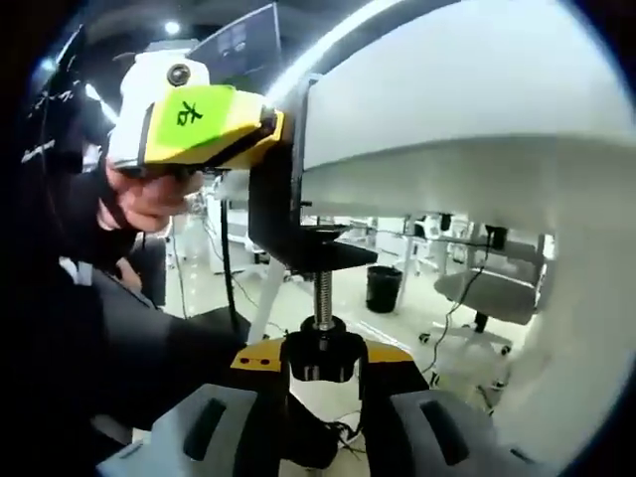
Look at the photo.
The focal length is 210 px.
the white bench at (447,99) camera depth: 0.018 meters.
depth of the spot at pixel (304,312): 1.269 meters.
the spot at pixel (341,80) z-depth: 0.034 meters.
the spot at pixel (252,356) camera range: 0.077 meters.
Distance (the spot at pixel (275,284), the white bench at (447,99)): 0.717 meters.
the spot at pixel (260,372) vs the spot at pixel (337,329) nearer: The spot at pixel (260,372).
